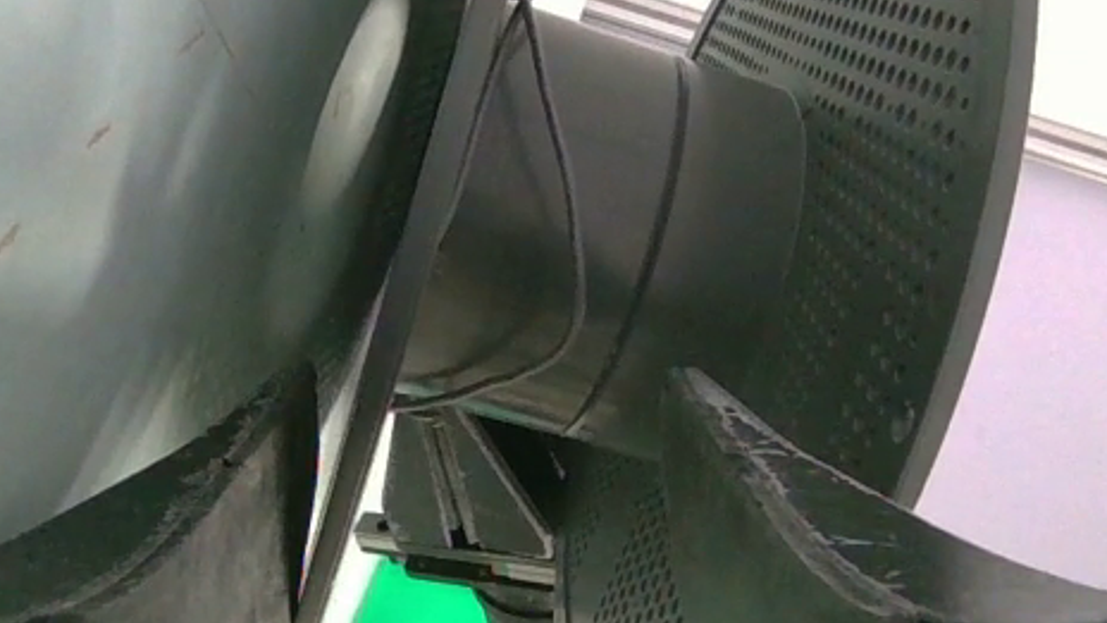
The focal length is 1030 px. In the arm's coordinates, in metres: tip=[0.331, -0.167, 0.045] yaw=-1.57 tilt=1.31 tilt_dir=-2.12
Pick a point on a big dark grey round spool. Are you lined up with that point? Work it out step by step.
Big dark grey round spool: at (872, 13)
Going straight down, the gripper lands at: (213, 310)
Error right in the image ≈ 0.080 m
Error up in the image ≈ -0.012 m (measured in the arm's xy plane; from this camera angle, the point appears above the landing spot)
Image right, in the arm's axes = (cos(yaw), sin(yaw)) = (cos(-1.57), sin(-1.57)) = (0.001, -1.000)
Image up, in the arm's axes = (-sin(yaw), cos(yaw)) = (1.000, 0.001)
Move = error right × image right + error up × image up = 0.080 × (0.001, -1.000) + (-0.012) × (1.000, 0.001) = (-0.012, -0.080) m
New position = tip + move = (0.331, -0.167) + (-0.012, -0.080) = (0.319, -0.247) m
Distance to move = √((-0.012)² + (-0.080)²) = 0.081 m
Lined up (within 0.02 m)? 0.081 ≥ 0.02, so no
